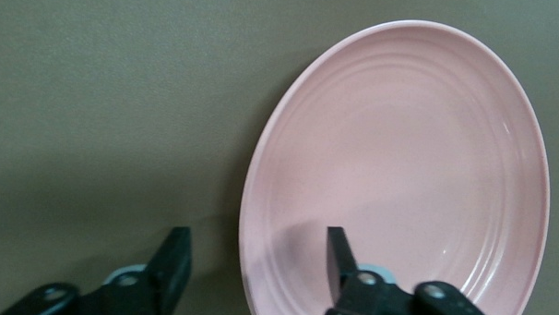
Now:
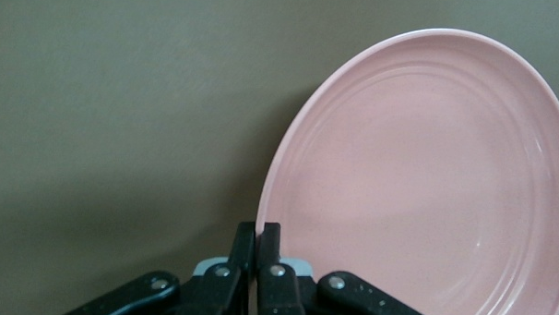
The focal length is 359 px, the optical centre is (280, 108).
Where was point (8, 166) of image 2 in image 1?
[4, 117]
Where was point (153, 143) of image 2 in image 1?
[170, 96]
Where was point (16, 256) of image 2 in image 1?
[16, 220]
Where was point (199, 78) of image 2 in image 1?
[221, 23]
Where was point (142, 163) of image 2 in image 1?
[158, 119]
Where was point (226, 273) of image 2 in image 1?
on the gripper
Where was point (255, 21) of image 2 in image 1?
out of view
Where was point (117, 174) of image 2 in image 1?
[130, 129]
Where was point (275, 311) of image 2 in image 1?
on the gripper
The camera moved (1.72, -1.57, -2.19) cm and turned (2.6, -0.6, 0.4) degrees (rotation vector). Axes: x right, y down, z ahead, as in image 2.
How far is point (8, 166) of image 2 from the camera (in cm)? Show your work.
Match in image 1: (4, 117)
Lens distortion: small
Without the rotation = (4, 117) rotated by (-2.6, 0.6, -0.4) degrees = (9, 135)
Parallax in y = 135 - 166 = -31 px
Pixels from centre = 135 - 108 = 27 px
Depth = (focal length * move down - pixels from centre * move ahead) / parallax = (359 * (-1.57) - 27 * (-2.19)) / (-31) = (-563.63 - (-59.13)) / (-31) = -504.5 / (-31) = 16.3 cm
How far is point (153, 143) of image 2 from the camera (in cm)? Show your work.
Match in image 1: (170, 96)
Lens distortion: small
Without the rotation = (170, 96) rotated by (-2.6, 0.6, -0.4) degrees = (174, 113)
Parallax in y = 113 - 143 = -30 px
Pixels from centre = 113 - 108 = 5 px
Depth = (focal length * move down - pixels from centre * move ahead) / parallax = (359 * (-1.57) - 5 * (-2.19)) / (-30) = (-563.63 - (-10.95)) / (-30) = -552.68 / (-30) = 18.4 cm
